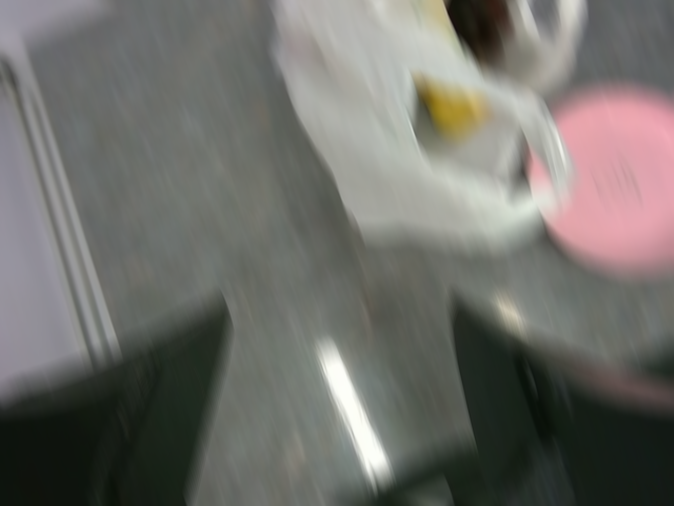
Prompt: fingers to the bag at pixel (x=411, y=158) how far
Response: 13.4 cm

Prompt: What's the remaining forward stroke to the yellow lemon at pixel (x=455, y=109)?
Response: 32.2 cm

